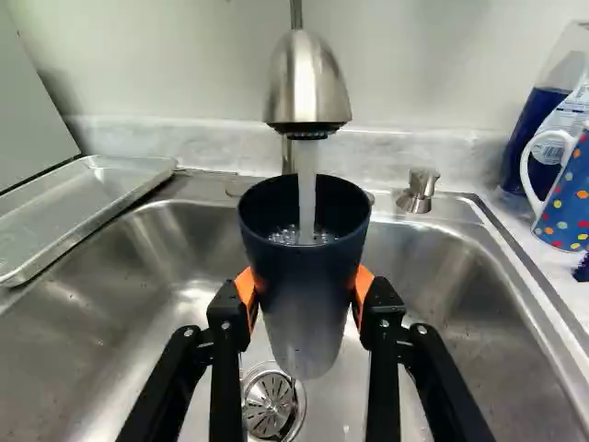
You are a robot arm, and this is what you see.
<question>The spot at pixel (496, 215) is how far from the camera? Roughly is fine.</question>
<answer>13 in.</answer>
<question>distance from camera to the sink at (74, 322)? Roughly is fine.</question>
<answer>11 in.</answer>
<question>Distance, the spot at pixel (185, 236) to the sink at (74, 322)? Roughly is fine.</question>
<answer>7 in.</answer>
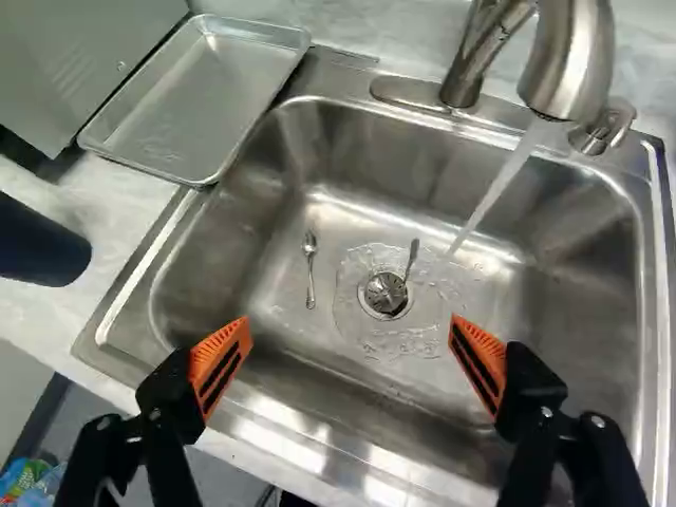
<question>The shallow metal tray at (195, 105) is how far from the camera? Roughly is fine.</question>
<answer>15 in.</answer>
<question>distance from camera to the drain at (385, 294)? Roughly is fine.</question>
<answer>20 in.</answer>
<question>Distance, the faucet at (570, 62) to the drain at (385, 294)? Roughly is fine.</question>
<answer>16 in.</answer>
